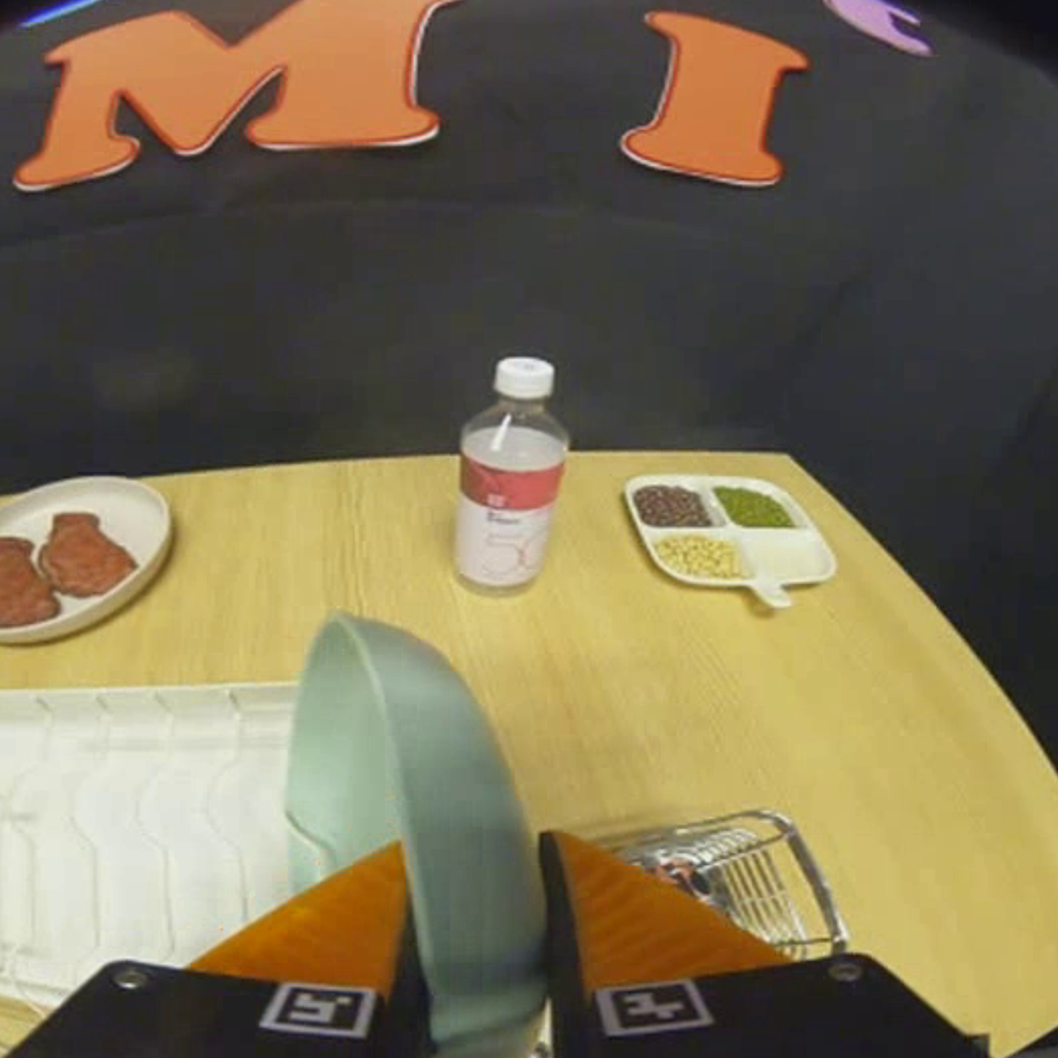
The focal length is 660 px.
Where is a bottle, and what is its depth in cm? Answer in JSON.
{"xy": [511, 479], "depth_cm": 37.7}
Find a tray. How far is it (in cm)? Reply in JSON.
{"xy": [734, 534], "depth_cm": 50.3}
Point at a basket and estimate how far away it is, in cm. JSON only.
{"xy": [744, 874], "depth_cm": 28.7}
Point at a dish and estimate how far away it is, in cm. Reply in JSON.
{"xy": [51, 558], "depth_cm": 43.0}
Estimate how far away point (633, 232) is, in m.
0.461
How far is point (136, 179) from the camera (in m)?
0.365
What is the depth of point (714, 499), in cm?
53.5
